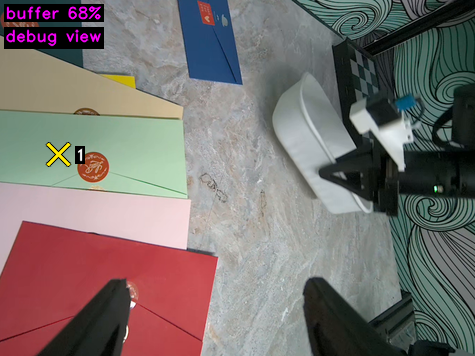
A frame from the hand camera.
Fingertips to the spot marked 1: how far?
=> Roughly 22.2cm.
